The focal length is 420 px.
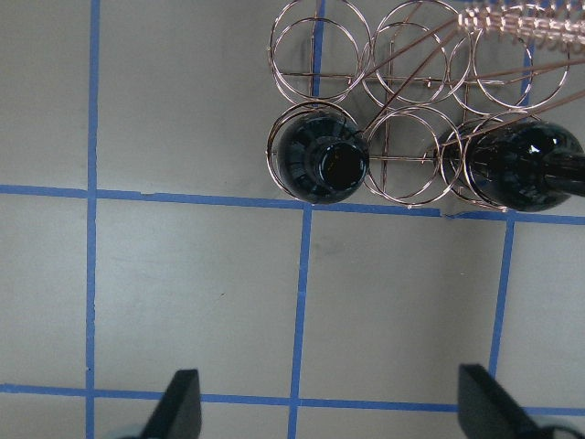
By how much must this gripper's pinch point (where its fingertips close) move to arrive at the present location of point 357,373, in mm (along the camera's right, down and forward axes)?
(61, 129, 350)

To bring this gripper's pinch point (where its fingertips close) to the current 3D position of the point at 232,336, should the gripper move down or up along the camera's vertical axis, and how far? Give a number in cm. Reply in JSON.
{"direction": "down", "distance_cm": 8.1}

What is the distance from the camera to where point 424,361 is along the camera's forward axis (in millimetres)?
510

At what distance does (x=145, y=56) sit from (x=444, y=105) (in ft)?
1.10

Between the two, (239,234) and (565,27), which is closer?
(565,27)

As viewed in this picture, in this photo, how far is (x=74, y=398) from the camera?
1.655 feet

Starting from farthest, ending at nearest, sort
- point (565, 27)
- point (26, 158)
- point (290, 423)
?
point (290, 423), point (26, 158), point (565, 27)

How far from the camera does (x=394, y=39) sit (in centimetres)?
46.5

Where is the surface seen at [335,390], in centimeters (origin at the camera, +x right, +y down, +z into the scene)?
(4.6, 21.0, 51.1)

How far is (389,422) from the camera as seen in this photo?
0.52 metres

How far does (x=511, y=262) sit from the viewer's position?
1.635 feet

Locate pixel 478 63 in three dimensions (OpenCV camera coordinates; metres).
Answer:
(0.202, -0.171, 0.472)

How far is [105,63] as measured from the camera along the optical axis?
1.510 feet

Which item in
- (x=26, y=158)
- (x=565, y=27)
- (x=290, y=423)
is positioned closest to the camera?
(x=565, y=27)

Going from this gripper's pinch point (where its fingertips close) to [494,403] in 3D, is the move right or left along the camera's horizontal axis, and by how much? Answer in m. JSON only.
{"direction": "right", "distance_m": 0.044}

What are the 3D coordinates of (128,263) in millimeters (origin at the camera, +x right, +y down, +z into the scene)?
(-196, 54, 487)

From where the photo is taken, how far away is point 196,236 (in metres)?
0.49

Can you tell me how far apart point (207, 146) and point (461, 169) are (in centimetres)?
26.8

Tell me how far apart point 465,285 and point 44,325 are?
0.50m

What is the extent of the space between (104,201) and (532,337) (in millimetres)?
529

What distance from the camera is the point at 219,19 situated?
458mm

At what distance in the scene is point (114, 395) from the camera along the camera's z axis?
0.51 m

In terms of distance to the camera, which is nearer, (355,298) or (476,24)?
(476,24)

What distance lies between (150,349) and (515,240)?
44.9 cm

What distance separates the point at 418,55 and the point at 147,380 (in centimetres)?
49.0

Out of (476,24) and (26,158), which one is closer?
(476,24)

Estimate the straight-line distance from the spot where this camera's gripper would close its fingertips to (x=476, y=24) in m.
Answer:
0.15
